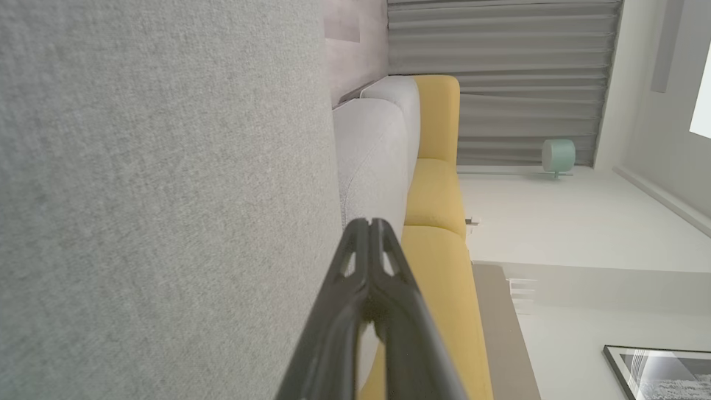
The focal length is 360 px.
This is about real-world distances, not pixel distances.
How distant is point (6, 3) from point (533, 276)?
2255 mm

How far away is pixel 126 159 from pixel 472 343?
1.139 m

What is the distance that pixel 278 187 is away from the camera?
0.838 feet

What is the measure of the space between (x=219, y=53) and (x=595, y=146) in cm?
417.5

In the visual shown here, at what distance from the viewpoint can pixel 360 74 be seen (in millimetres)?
2282

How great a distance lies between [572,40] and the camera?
3224 mm

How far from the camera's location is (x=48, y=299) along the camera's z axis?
11.1cm

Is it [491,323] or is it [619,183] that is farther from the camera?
[619,183]

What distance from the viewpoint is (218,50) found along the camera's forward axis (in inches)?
7.33

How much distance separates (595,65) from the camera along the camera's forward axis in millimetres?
3264

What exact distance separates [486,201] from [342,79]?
1.647 meters

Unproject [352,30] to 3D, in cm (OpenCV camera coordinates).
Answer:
(-1.8, -97.0, 204.5)

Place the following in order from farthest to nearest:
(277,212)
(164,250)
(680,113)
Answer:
1. (680,113)
2. (277,212)
3. (164,250)

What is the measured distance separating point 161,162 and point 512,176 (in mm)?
3632

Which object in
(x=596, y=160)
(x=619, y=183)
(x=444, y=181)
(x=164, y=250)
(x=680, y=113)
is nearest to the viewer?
(x=164, y=250)

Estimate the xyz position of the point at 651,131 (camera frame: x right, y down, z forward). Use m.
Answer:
(2.655, -0.616, 3.067)

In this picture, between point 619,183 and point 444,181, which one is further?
point 619,183

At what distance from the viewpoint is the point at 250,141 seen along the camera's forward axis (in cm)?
21.7

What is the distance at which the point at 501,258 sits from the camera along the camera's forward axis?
2051 mm

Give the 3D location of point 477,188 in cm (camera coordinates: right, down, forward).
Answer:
(107.4, -9.9, 313.3)

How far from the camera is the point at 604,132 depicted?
11.216 ft

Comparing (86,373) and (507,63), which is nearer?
(86,373)
